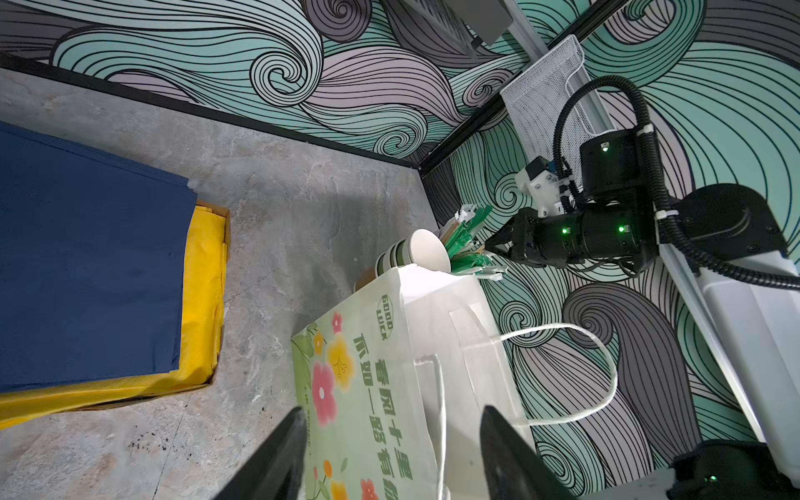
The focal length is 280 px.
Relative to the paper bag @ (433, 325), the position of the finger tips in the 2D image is lower.
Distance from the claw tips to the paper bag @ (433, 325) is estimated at 26 centimetres.
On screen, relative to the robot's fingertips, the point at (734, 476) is lower.
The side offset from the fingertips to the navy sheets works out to 30 centimetres left.
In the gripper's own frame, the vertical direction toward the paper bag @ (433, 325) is down.
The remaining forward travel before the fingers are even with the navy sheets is 19 centimetres.
